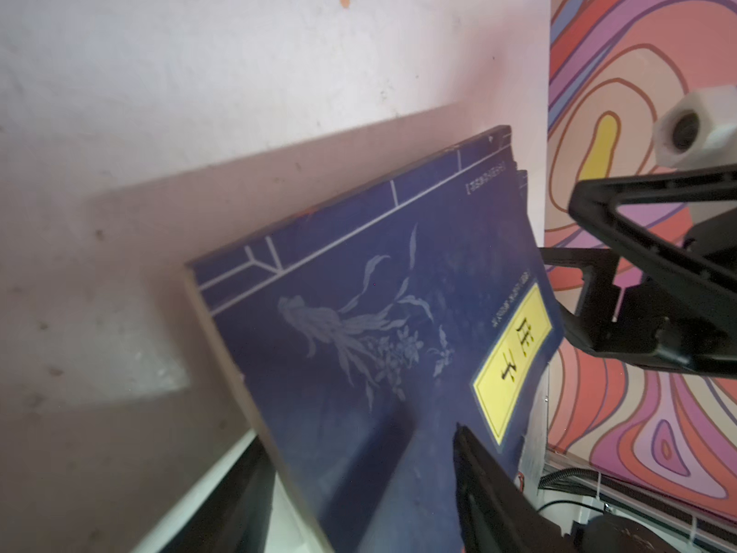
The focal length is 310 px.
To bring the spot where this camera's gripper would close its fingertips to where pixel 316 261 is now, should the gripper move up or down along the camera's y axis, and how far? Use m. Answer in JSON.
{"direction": "up", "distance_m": 0.053}

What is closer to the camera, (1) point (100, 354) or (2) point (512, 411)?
(1) point (100, 354)

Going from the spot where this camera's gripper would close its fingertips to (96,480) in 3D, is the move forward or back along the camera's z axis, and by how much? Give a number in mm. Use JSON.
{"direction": "back", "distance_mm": 22}

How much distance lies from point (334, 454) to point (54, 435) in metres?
0.064

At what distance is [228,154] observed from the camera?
8.4cm

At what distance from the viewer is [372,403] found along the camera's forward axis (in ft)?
0.322

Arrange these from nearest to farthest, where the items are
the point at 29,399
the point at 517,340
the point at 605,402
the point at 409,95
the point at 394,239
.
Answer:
the point at 29,399 → the point at 394,239 → the point at 409,95 → the point at 517,340 → the point at 605,402

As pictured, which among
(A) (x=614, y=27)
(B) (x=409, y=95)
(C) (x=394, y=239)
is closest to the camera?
(C) (x=394, y=239)

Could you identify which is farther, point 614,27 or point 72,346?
point 614,27

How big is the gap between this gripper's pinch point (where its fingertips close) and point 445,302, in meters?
0.061

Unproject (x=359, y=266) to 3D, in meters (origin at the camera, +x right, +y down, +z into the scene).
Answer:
(-0.003, -0.003, 0.097)

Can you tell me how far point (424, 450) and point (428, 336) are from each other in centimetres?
3.8

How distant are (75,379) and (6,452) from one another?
0.016m

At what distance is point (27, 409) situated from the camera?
0.207 ft

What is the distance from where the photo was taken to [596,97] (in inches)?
14.41

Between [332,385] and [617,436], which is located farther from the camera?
[617,436]

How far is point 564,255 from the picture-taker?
0.740 feet

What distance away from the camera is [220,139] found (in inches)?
3.21

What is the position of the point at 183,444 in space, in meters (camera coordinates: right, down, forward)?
(-0.053, 0.045, 0.089)

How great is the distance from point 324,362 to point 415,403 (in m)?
0.043

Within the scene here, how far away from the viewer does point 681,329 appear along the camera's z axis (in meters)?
0.166

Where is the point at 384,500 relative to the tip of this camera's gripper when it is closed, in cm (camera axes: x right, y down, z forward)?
(0.7, 1.7, 0.2)

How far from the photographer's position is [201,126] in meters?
0.078

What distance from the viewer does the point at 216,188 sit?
83mm

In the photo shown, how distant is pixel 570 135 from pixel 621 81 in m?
0.066

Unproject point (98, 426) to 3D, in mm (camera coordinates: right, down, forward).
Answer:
(-64, 34, 73)
